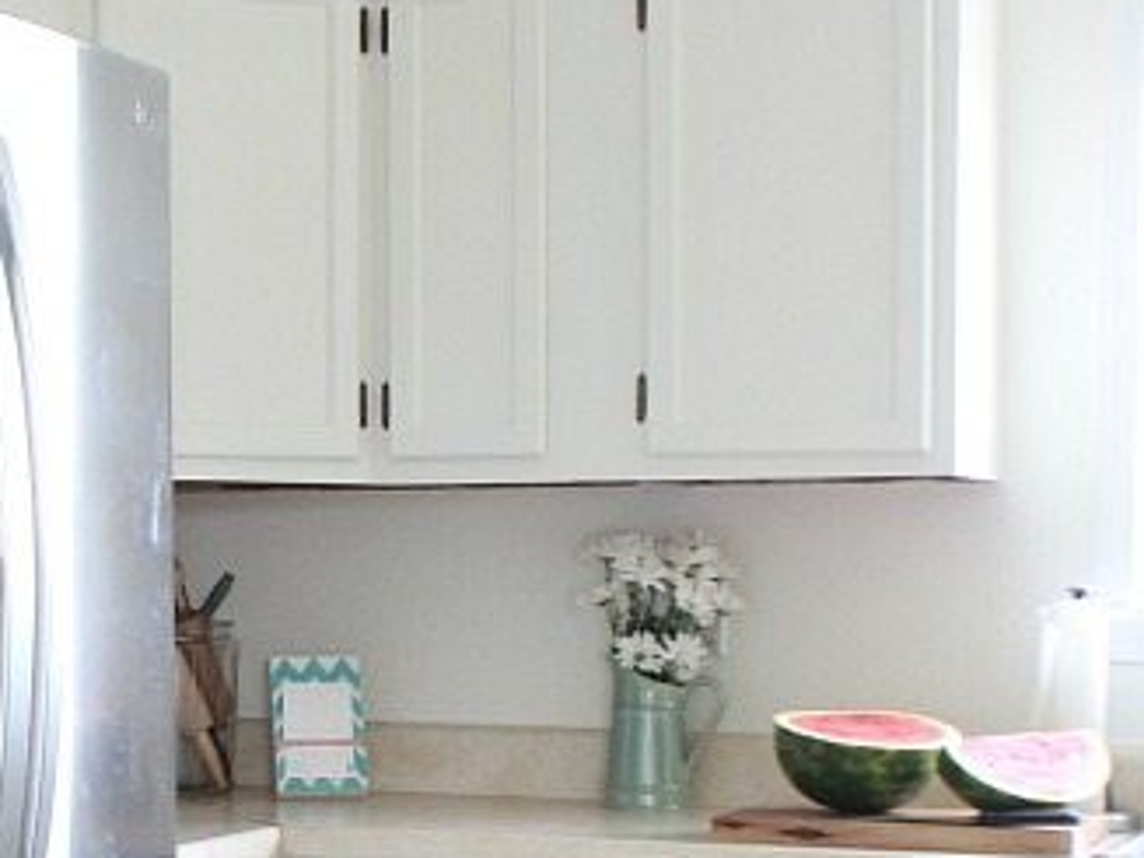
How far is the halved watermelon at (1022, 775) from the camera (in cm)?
352.3
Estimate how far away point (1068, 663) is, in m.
3.785
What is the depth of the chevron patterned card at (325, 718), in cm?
417.2
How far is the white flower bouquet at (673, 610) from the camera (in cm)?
397.7
